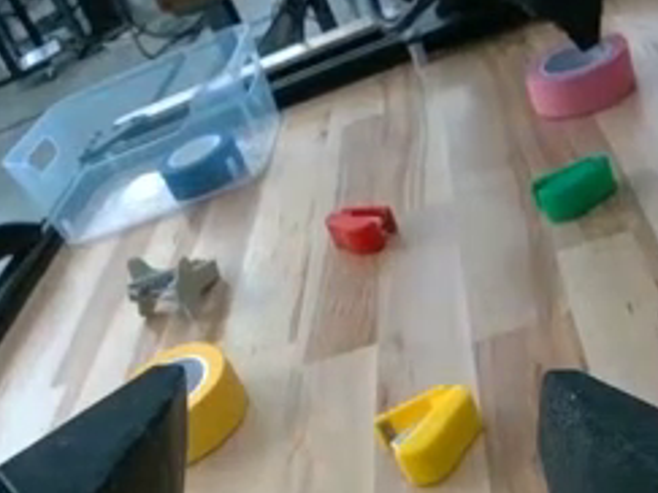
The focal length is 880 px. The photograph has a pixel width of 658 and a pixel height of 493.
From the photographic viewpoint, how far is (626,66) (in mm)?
527

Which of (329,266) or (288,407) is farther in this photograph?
(329,266)

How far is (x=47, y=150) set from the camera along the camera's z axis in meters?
0.69

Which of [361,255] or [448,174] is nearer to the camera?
[361,255]

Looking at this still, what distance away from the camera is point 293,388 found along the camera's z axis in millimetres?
410

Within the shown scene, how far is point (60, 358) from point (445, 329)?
25.5cm

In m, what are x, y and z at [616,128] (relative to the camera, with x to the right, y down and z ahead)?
(0.160, -0.066, 0.499)

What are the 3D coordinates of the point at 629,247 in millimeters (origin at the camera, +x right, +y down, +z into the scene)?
(134, 1, 399)

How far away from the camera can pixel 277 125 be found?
0.72 meters

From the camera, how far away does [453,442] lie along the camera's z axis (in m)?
0.32

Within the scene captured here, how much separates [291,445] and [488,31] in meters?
0.45

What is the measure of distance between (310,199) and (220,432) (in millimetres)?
225

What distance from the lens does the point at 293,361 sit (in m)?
0.43

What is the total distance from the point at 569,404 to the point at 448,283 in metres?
0.34

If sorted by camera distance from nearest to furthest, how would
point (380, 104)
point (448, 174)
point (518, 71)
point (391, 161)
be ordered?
point (448, 174)
point (391, 161)
point (518, 71)
point (380, 104)

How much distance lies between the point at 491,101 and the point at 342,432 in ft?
1.01

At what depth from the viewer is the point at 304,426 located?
383mm

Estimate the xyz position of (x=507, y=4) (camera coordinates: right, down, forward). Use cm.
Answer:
(14.0, -19.1, 70.4)

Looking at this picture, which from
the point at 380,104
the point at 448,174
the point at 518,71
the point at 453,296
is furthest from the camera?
the point at 380,104

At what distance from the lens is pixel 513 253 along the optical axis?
0.43 metres

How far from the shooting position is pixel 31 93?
506.6 cm

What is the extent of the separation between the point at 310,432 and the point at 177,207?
328 mm

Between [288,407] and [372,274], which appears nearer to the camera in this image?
[288,407]
